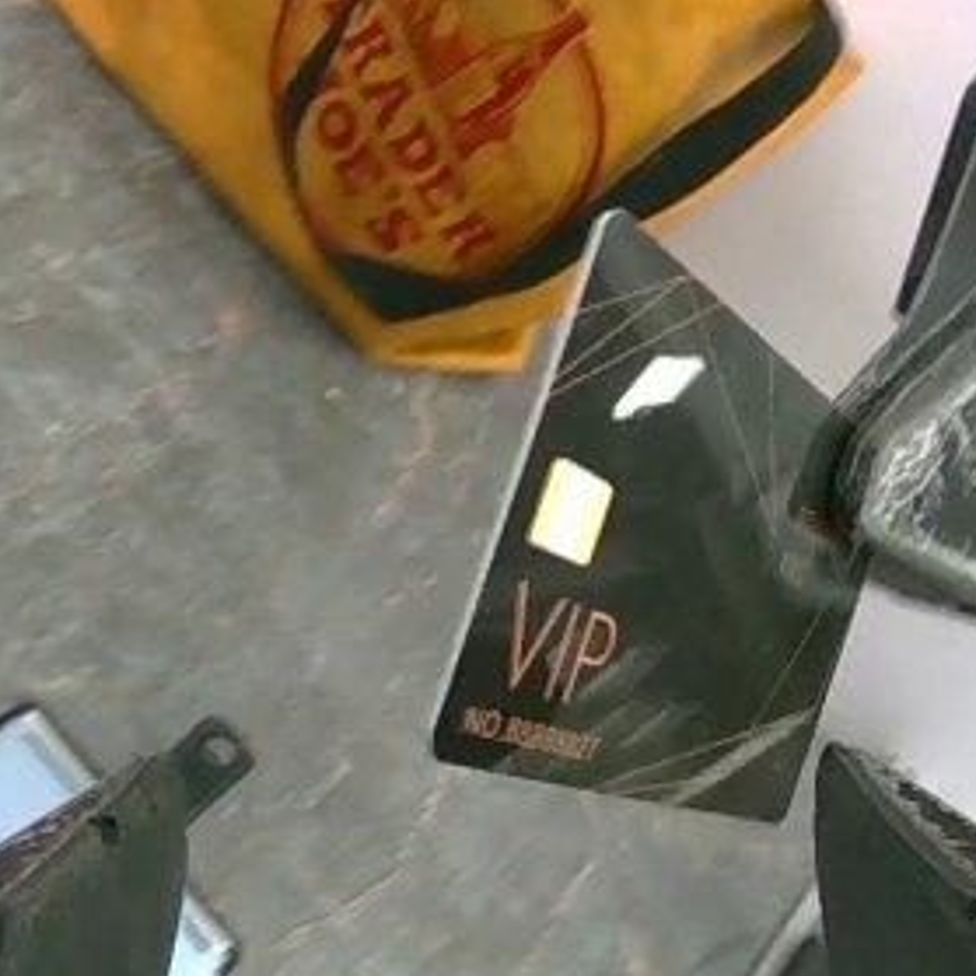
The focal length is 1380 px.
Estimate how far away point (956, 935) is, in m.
0.10
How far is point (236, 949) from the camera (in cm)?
42.8
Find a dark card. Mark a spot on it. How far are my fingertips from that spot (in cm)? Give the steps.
Where the fingertips would meet: at (495, 797), depth ~ 14.9 cm
Dark card: at (659, 613), depth ~ 15.2 cm
Forward = object depth - fingertip depth = 15.2 - 14.9 = 0.3 cm
Right of the fingertips ~ 1.8 cm
Down from the fingertips ~ -2.0 cm
Straight-line distance = sqrt(forward**2 + right**2 + down**2) = sqrt(0.3**2 + 1.8**2 + (-2.0)**2) = 2.7 cm
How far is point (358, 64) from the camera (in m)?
0.57
